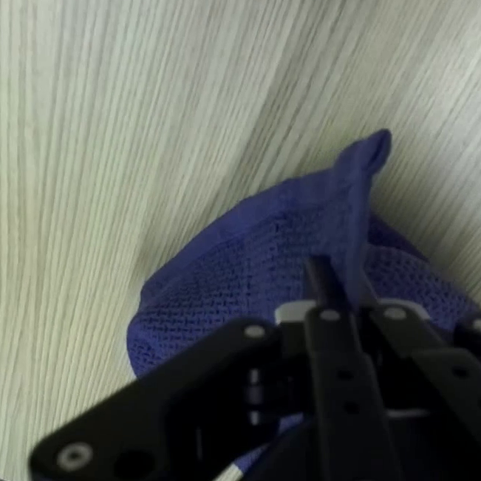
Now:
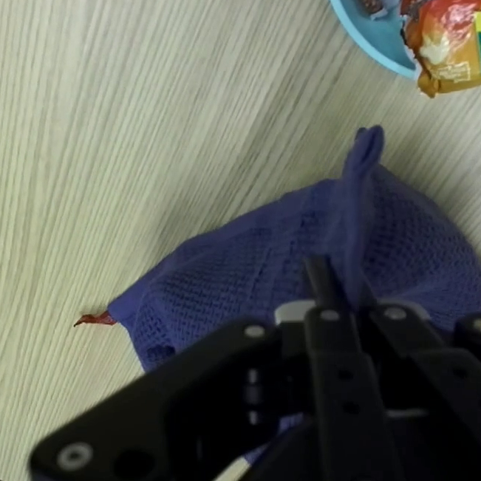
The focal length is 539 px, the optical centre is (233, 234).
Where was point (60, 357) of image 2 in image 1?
[80, 358]
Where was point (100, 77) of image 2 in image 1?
[84, 8]
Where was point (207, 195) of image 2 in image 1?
[233, 145]
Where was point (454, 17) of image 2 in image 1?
out of view
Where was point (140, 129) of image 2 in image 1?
[141, 71]
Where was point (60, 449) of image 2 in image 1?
on the gripper
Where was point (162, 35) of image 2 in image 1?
out of view
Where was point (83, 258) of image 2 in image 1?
[91, 241]
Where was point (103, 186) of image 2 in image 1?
[104, 150]
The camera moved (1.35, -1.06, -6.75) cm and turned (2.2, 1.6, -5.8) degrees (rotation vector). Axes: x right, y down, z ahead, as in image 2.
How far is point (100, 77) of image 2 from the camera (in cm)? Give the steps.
In image 1: (84, 8)
Lens distortion: small
With the camera's turn undone = (84, 8) rotated by (-2.2, -1.6, 5.8) degrees = (93, 16)
Shift in y = 16 - 77 = -61 px
Pixels from centre = 16 - 234 = -218 px
Depth = (focal length · move down - pixels from centre · move ahead) / shift = (539 · (-1.06) - (-218) · (-6.75)) / (-61) = (-571.34 - 1471.5) / (-61) = -2042.84 / (-61) = 33.5 cm
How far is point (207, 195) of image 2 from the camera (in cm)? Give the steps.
In image 1: (233, 145)
Lens distortion: small
With the camera's turn undone = (233, 145) rotated by (-2.2, -1.6, 5.8) degrees = (226, 166)
Shift in y = 166 - 195 = -29 px
Pixels from centre = 166 - 234 = -68 px
Depth = (focal length · move down - pixels from centre · move ahead) / shift = (539 · (-1.06) - (-68) · (-6.75)) / (-29) = (-571.34 - 459) / (-29) = -1030.34 / (-29) = 35.5 cm
